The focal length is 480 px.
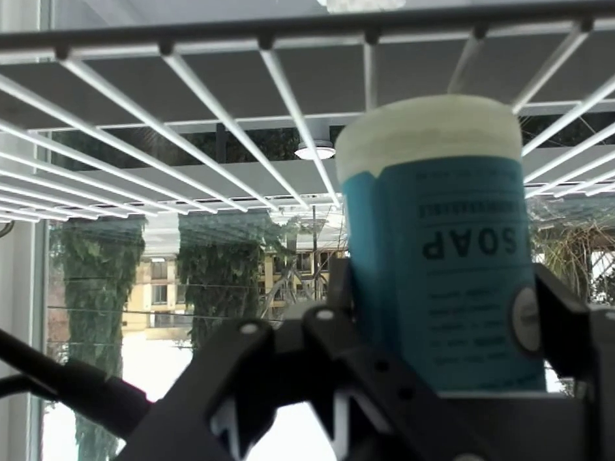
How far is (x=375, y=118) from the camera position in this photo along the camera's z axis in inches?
5.55

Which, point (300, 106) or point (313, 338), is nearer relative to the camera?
point (313, 338)

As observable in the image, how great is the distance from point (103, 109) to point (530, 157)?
0.223 m

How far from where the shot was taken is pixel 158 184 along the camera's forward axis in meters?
0.299

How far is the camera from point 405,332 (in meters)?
0.129

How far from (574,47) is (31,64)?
14.1 cm

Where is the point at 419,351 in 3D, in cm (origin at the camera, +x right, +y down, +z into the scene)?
(3.0, 3.3, 12.7)

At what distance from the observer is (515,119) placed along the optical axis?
0.140 m

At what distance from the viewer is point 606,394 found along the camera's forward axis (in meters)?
0.082

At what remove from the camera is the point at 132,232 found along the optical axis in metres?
0.490

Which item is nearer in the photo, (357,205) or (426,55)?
(426,55)

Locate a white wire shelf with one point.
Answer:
(219,108)

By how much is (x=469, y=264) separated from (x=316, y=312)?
0.044 metres

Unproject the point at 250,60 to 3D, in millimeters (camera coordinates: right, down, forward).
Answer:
(-15, -46, 131)

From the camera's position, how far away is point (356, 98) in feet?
0.508

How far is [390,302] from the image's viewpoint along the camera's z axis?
133 millimetres

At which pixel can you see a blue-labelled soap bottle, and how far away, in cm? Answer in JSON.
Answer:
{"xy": [447, 220], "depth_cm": 13.0}

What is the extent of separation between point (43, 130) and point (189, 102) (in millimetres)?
63
